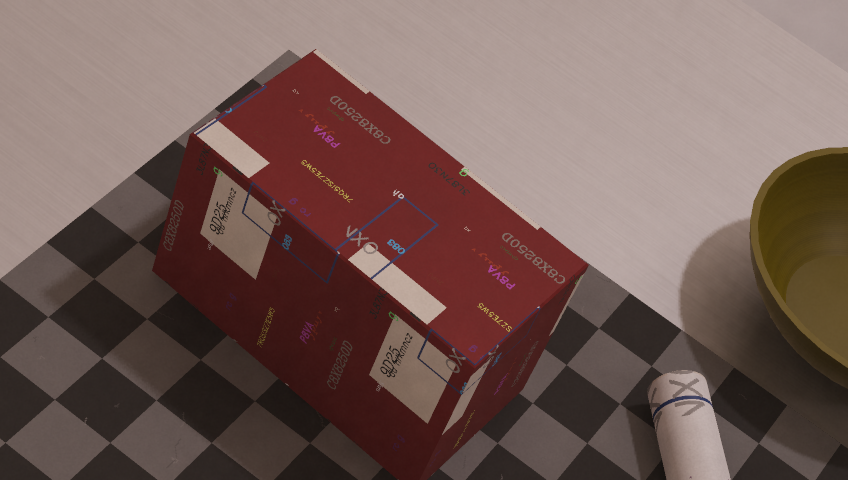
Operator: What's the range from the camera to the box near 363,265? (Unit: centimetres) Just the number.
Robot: 62.8
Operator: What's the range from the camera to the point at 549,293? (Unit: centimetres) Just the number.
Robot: 64.2
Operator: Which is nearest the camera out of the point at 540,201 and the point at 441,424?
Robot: point at 441,424
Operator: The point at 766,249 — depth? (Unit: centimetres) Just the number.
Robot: 76.0
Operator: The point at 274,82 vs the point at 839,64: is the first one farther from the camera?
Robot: no
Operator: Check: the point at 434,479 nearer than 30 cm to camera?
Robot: no
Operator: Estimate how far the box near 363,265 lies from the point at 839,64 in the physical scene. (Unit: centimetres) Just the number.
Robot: 137.9
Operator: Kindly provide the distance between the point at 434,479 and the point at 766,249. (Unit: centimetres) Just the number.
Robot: 16.9
